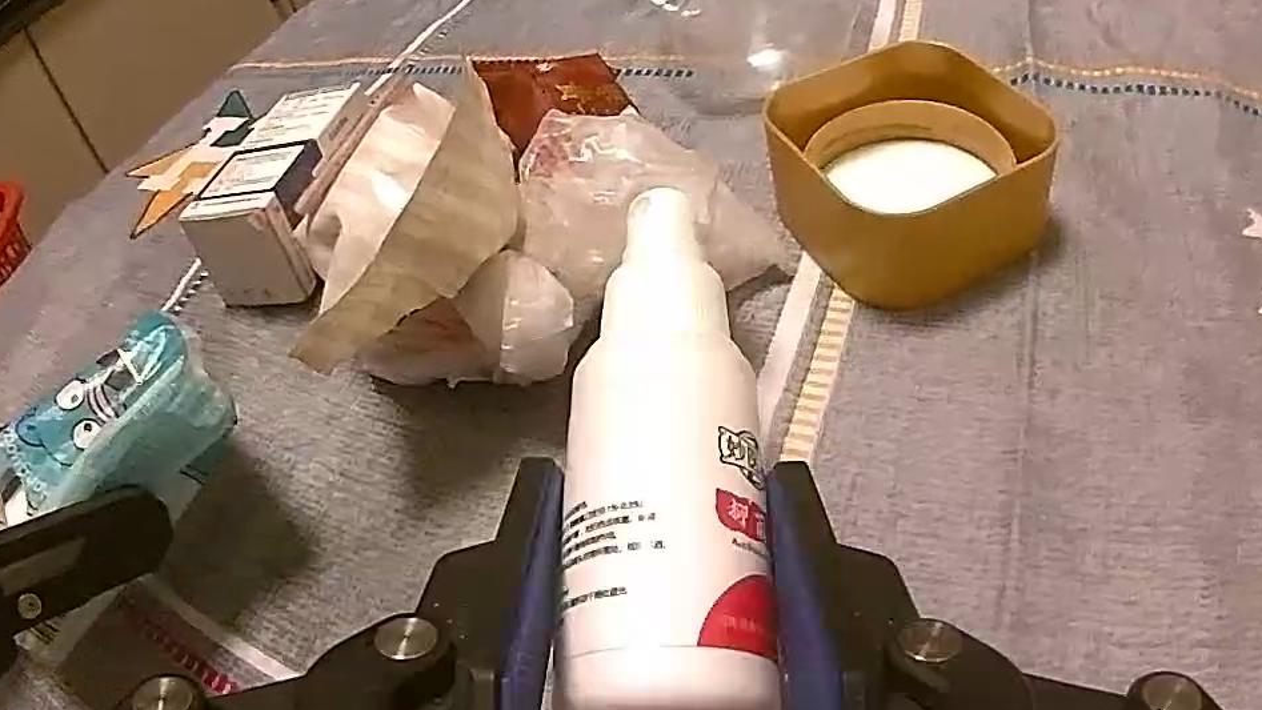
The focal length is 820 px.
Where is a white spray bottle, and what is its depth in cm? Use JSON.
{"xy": [666, 580], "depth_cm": 9.7}
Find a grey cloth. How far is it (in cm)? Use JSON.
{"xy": [1104, 465], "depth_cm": 14.7}
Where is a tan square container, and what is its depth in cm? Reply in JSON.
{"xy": [925, 255], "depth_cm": 18.0}
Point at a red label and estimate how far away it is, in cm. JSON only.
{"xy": [740, 621], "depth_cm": 9.5}
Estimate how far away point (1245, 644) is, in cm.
10.9
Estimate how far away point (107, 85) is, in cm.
84.5
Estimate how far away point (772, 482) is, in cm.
11.4
